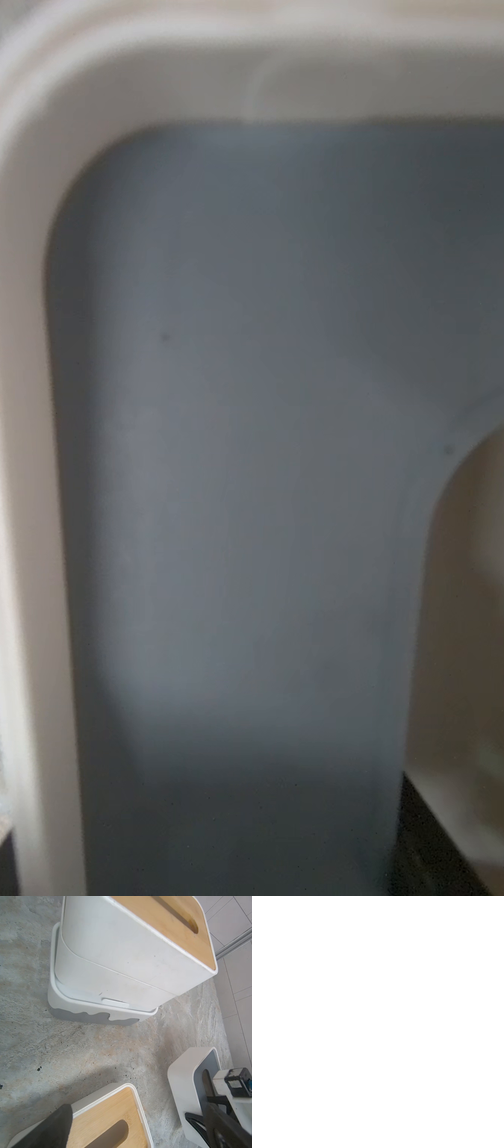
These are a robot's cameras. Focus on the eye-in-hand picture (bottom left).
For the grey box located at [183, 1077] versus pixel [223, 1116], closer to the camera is pixel [223, 1116].
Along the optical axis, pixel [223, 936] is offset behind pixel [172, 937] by 49cm.
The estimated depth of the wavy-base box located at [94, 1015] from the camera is 24cm.
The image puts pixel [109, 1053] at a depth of 29cm.
